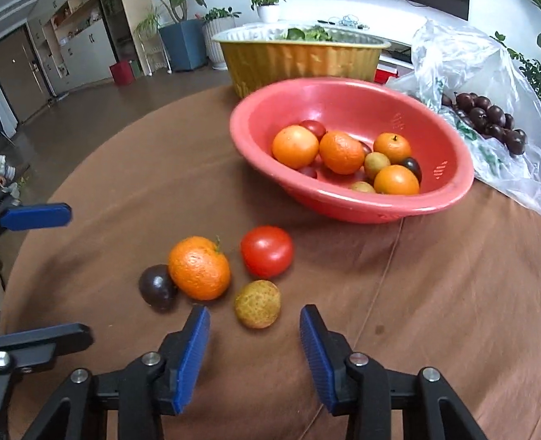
- If I'm looking through this camera, how far away is point column 355, row 142? Reply in plain English.
- 7.7 in.
- If I'm looking through this camera, how far away is point column 196, row 35? Reply in plain English.
- 70.8 in.
- If I'm looking through this camera, how far away is point column 157, row 114? Reply in plain English.
- 13.6 in.
- If I'm looking through this camera, how far away is point column 417, row 261? Reply in plain English.
- 6.2 in.
- If I'm looking through this camera, how far away is point column 234, row 42? Reply in plain English.
- 9.0 in.
